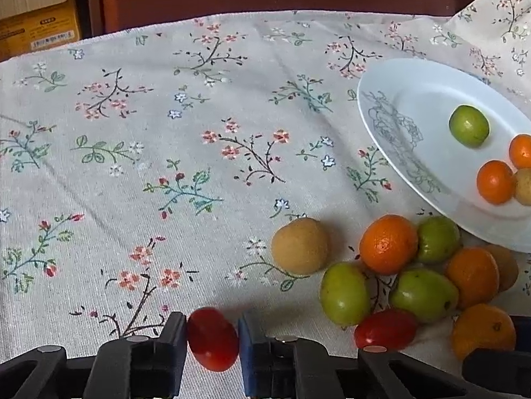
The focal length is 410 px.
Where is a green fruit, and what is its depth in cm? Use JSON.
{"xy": [343, 295], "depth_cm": 17.5}
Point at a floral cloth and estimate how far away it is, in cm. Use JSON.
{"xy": [113, 183], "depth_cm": 22.5}
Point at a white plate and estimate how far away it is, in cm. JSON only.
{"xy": [406, 99], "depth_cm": 28.8}
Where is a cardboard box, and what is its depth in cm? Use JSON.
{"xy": [17, 1], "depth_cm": 34.9}
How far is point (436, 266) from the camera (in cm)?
19.9
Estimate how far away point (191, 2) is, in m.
0.306
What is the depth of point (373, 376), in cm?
8.5
